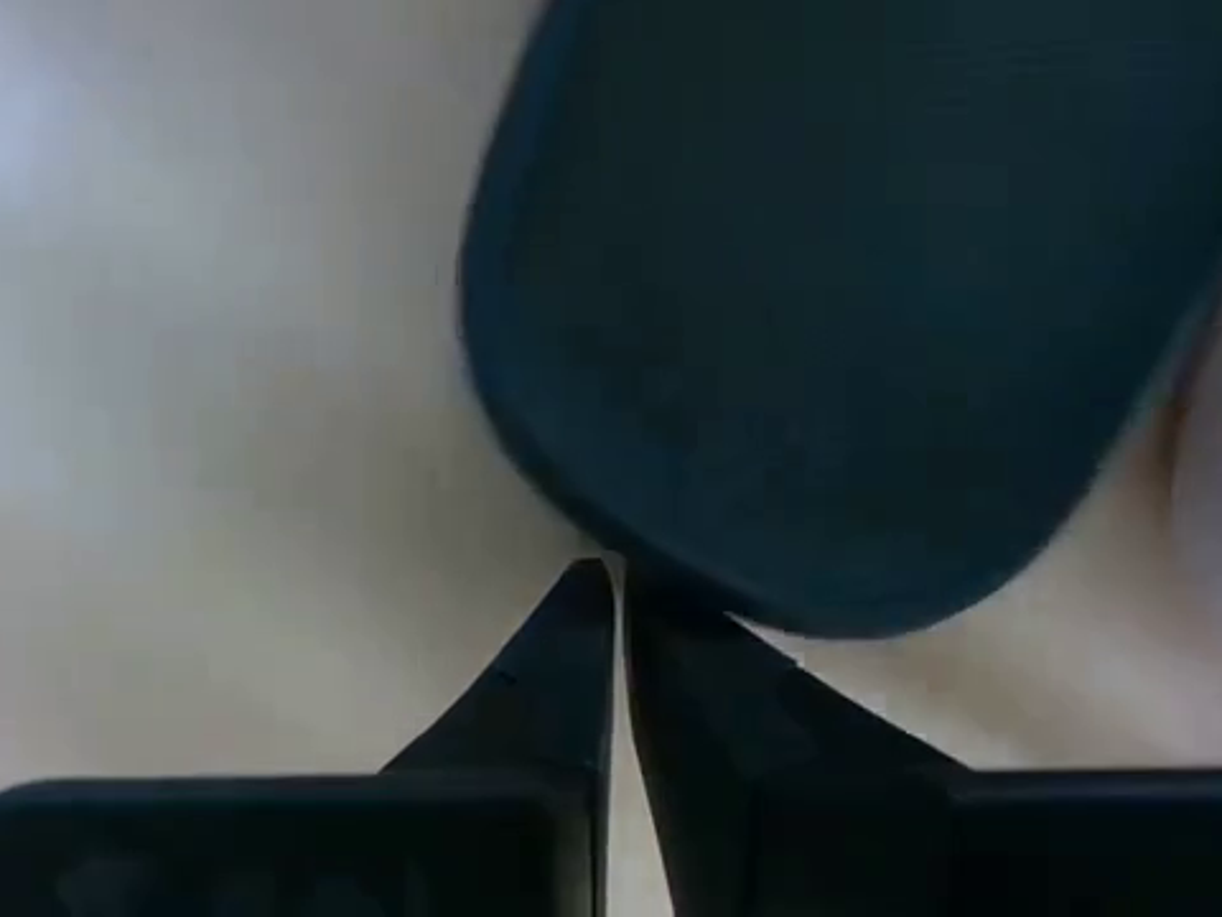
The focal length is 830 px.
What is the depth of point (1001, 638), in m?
0.119
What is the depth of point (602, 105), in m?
0.106
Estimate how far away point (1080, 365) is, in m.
0.111
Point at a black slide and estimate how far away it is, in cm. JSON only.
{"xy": [856, 217], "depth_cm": 10.8}
